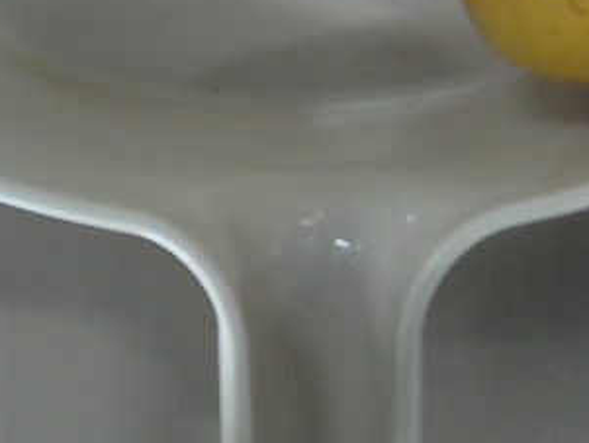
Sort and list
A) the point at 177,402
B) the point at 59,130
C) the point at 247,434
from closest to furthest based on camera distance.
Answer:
1. the point at 247,434
2. the point at 59,130
3. the point at 177,402

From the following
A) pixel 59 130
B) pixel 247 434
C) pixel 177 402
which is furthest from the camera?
pixel 177 402

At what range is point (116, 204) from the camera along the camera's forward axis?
5.62 inches

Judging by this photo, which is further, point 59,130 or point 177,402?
point 177,402

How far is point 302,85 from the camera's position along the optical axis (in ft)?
0.63

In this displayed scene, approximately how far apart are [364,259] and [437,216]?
1.5 centimetres

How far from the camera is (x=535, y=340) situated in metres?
0.21

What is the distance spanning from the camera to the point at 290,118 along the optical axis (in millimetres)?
190

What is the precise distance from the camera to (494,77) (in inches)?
7.49

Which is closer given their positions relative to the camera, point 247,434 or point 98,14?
point 247,434

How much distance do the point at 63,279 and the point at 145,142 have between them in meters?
0.04

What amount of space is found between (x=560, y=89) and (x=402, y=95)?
0.102ft

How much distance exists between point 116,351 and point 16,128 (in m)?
0.06

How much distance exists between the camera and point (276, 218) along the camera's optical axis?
0.16 m

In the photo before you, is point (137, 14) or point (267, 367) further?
point (137, 14)

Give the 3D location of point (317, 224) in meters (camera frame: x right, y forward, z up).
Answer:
(0.004, 0.156, -0.001)

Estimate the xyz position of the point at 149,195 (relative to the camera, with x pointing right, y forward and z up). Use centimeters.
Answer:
(-2.4, 15.2, 0.4)

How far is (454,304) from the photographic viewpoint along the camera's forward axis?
20.8 cm

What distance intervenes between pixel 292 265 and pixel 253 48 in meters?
0.06

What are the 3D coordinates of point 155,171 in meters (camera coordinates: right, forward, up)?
(-0.025, 0.165, 0.009)

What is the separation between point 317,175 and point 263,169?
0.01m

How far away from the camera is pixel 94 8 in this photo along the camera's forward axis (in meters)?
0.18

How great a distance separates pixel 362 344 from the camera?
152mm
